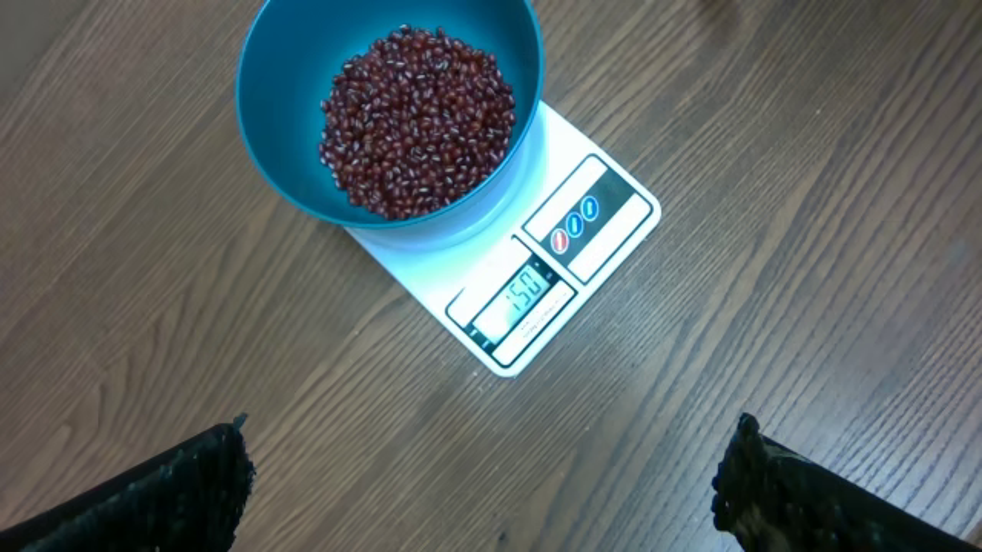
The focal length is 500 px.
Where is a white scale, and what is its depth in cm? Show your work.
Location: (502, 266)
Endpoints: (426, 309), (588, 139)
Apparent span = sqrt((588 - 426)^2 + (309 - 139)^2) = 235 px
Actual span: about 15.2 cm
Distance from the camera = focal length * actual span / apparent span = 500 * 15.2 / 235 = 32.3 cm
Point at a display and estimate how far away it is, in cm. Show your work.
Location: (527, 289)
Endpoints: (484, 333), (539, 274)
Apparent span = sqrt((539 - 484)^2 + (333 - 274)^2) = 81 px
Actual span: about 5.2 cm
Distance from the camera = focal length * actual span / apparent span = 500 * 5.2 / 81 = 32.1 cm
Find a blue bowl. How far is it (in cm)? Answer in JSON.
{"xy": [309, 32], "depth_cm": 30.1}
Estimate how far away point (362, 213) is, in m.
0.306
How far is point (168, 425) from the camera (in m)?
0.357
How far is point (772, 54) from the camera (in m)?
0.338
